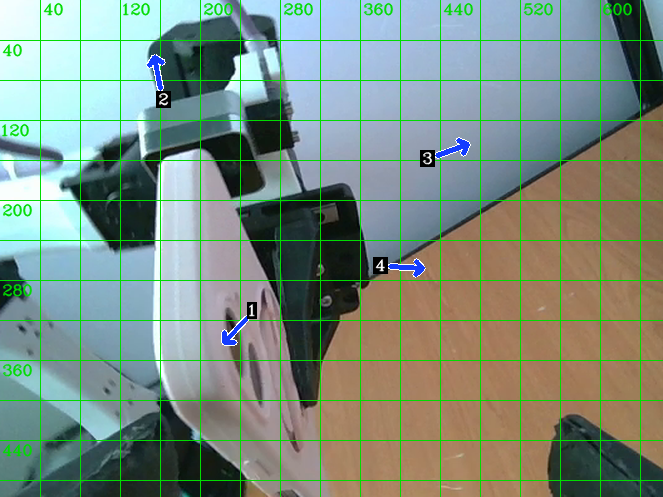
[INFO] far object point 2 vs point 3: point 3
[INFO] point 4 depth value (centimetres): 70.8
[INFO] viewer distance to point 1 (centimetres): 10.6
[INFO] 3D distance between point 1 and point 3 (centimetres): 70.7
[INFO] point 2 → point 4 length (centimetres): 50.8
